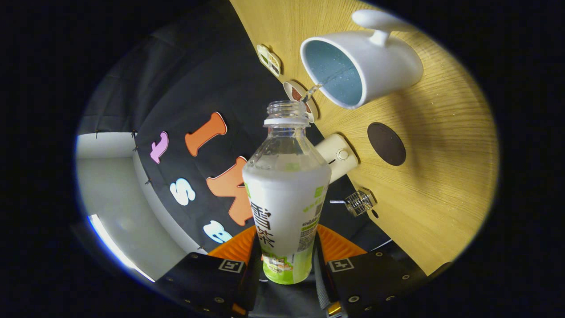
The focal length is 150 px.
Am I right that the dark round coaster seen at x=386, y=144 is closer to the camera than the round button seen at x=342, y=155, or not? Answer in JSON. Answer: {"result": true}
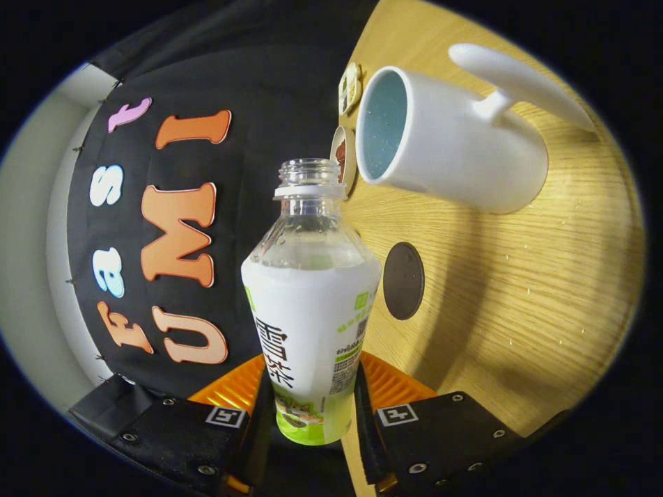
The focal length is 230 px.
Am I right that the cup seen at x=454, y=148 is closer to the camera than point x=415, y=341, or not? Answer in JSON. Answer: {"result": true}
